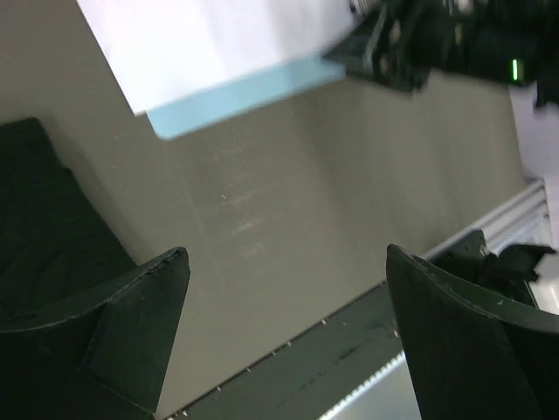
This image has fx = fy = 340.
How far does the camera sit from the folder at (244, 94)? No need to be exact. 37cm
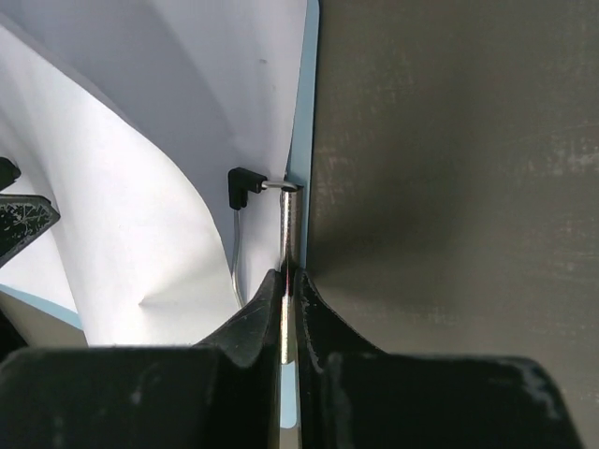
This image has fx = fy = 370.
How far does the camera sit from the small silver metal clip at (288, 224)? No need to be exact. 14cm
